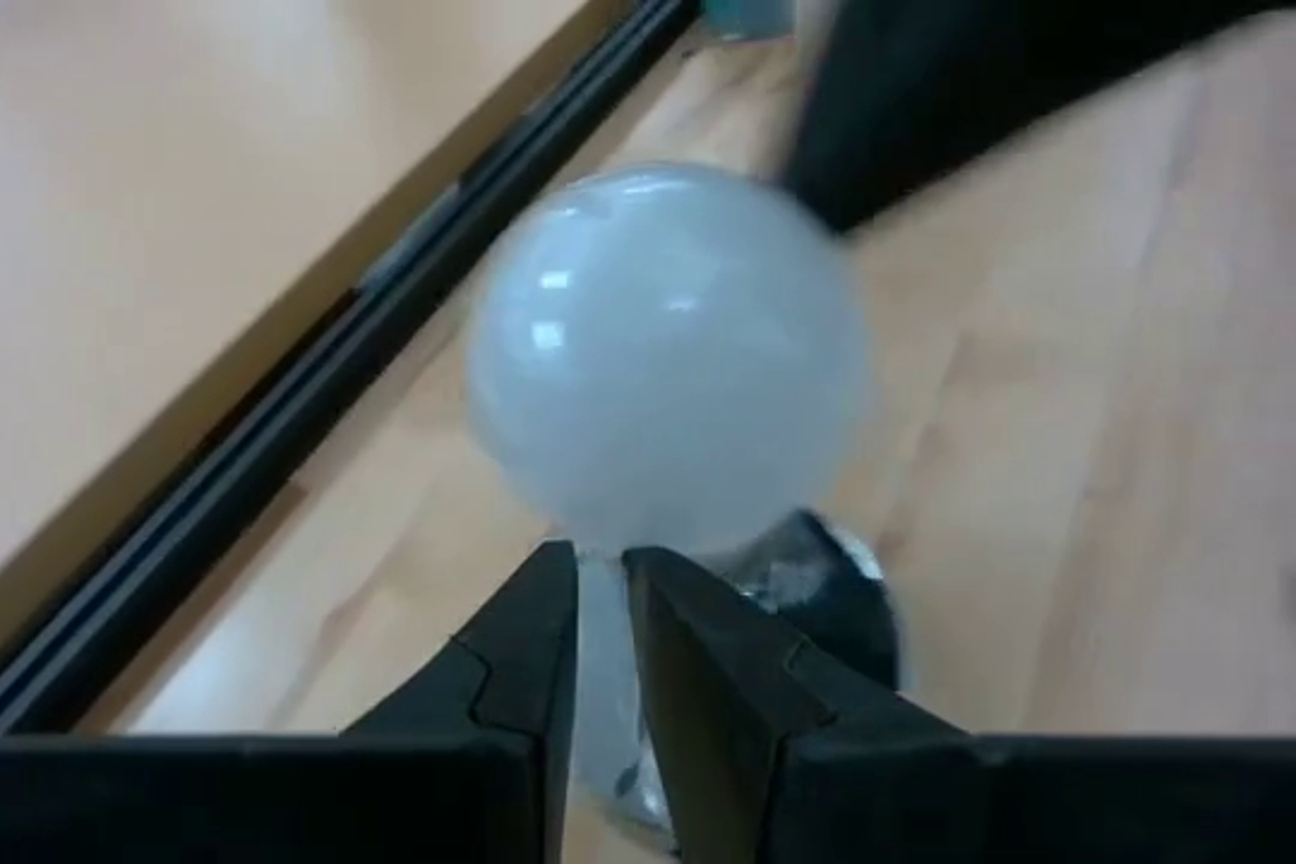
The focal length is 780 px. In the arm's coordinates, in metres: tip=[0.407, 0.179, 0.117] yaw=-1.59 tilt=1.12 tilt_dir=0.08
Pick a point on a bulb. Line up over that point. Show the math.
Bulb: pixel (668, 356)
Going straight down, the gripper lands at: (671, 827)
Error right in the picture ≈ 0.013 m
Error up in the picture ≈ 0.019 m
Picture right, in the arm's axes = (cos(yaw), sin(yaw)) = (cos(-1.59), sin(-1.59)) = (-0.019, -1.000)
Picture up, in the arm's axes = (-sin(yaw), cos(yaw)) = (1.000, -0.019)
Move = error right × picture right + error up × picture up = 0.013 × (-0.019, -1.000) + 0.019 × (1.000, -0.019) = (0.019, -0.013) m
Target = tip + move = (0.407, 0.179) + (0.019, -0.013) = (0.426, 0.166) m
Length of the move = √(0.019² + (-0.013)²) = 0.023 m
Lined up before the move (within 0.02 m)? 0.023 ≥ 0.02, so no
